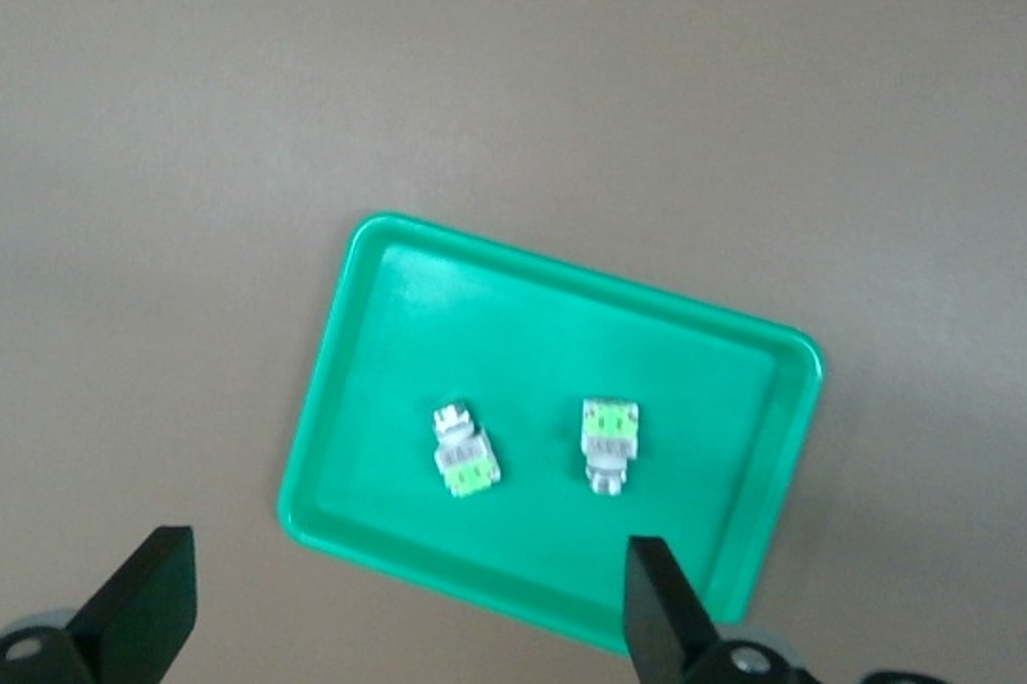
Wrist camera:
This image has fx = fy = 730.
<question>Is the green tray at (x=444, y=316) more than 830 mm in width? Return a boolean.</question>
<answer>false</answer>
